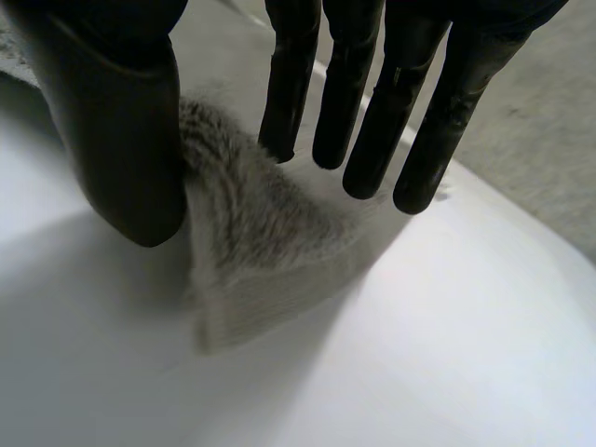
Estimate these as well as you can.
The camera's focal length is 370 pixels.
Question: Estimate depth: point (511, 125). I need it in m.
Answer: around 0.562 m

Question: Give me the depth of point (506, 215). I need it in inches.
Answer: around 20.3 in

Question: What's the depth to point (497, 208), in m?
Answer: around 0.521 m

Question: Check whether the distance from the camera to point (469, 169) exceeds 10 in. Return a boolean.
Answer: true

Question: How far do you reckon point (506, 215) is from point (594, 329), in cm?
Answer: around 20.9 cm

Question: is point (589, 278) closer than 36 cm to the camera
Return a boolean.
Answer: false

